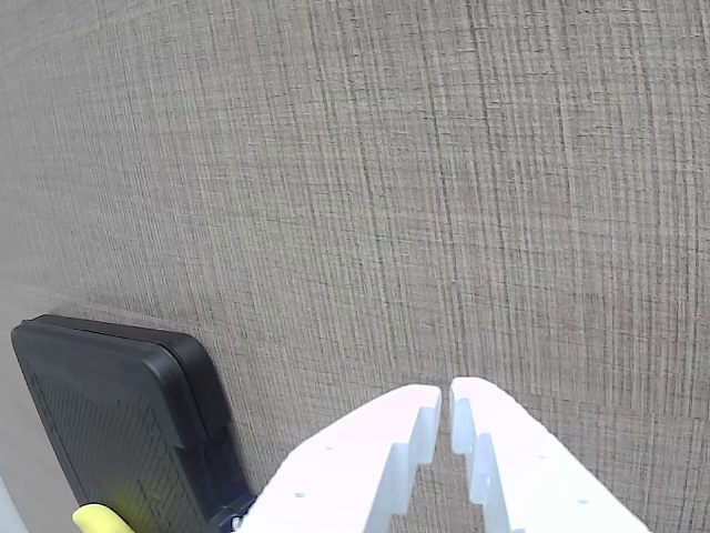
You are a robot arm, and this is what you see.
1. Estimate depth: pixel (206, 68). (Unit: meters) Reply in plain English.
Its depth is about 0.135 m.
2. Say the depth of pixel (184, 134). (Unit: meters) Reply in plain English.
Looks like 0.146 m.
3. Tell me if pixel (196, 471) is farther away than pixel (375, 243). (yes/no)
Yes
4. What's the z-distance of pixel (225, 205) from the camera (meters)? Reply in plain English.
Somewhere near 0.147 m.
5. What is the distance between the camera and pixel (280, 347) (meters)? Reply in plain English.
Around 0.154 m.
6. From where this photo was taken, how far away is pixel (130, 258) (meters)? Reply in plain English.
Somewhere near 0.174 m.
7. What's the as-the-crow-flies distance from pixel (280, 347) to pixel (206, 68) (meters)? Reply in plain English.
Best guess: 0.073 m.
